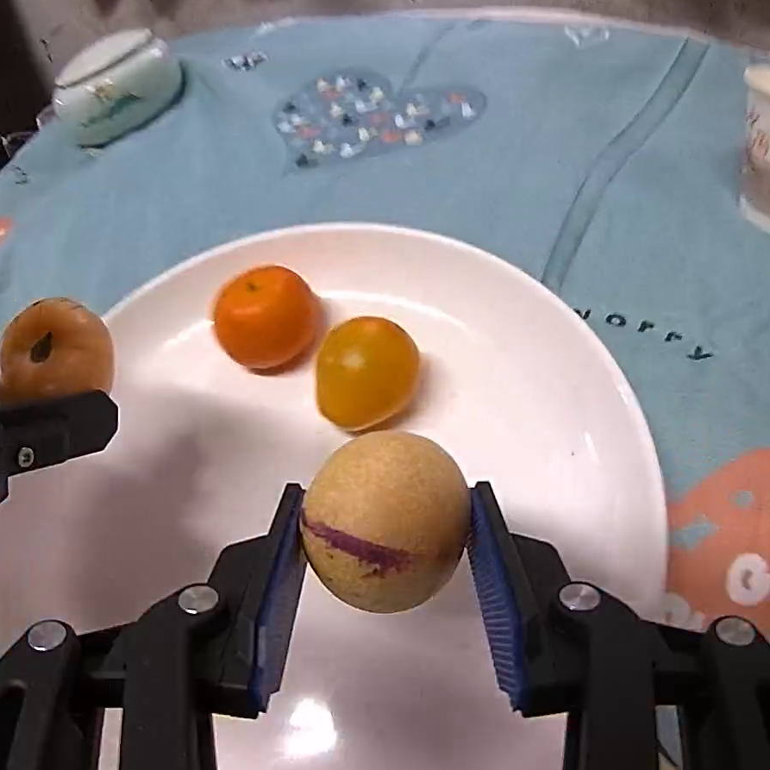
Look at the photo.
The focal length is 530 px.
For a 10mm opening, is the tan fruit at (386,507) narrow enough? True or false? False.
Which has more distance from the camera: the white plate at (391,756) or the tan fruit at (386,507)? The white plate.
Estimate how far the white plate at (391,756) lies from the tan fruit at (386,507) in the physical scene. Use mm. 99mm.
